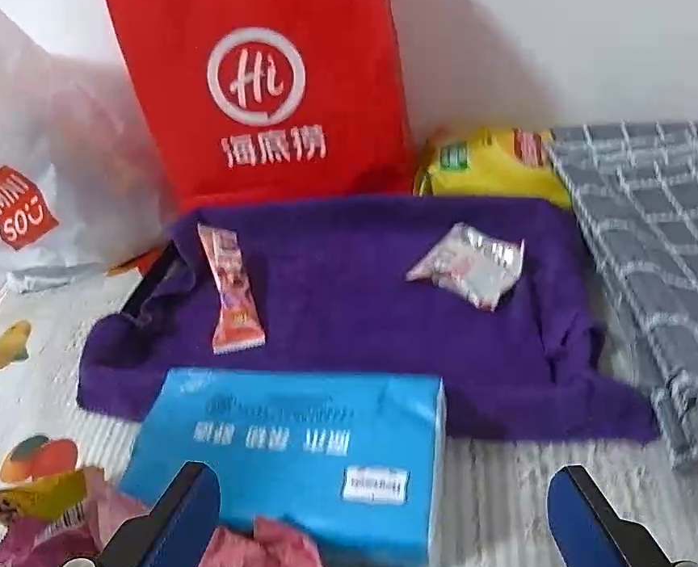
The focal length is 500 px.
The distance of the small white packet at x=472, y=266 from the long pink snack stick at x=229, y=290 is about 7.1 in.
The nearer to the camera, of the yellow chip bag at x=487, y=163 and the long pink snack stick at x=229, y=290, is the long pink snack stick.
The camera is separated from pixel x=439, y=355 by 12.3 in.
